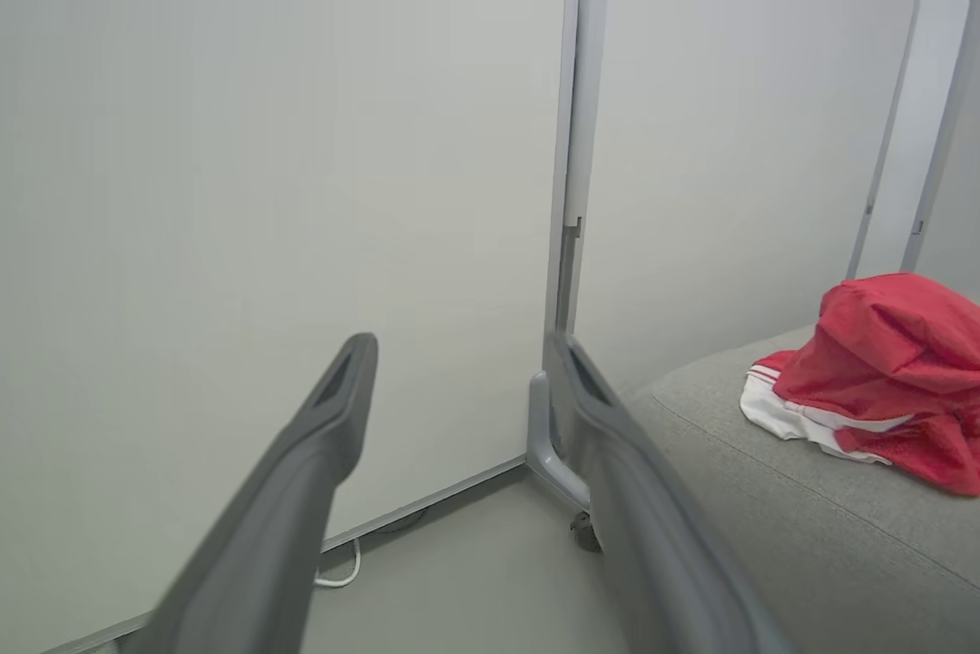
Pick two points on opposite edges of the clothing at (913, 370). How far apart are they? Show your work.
Actual size ≈ 15.9 cm
Edges: (884, 463), (941, 285)
Apparent size = √((941 − 884)² + (463 − 285)²) = 187 px
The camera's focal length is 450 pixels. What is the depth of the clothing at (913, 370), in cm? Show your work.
Depth = focal length × actual size ÷ apparent size = 450 × 15.9 ÷ 187 = 38.3 cm
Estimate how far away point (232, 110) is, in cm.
44.0
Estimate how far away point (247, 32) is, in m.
0.43
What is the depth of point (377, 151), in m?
0.53
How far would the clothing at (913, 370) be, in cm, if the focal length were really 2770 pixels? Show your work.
Depth = focal length × actual size ÷ apparent size = 2770 × 15.9 ÷ 187 = 235.5 cm
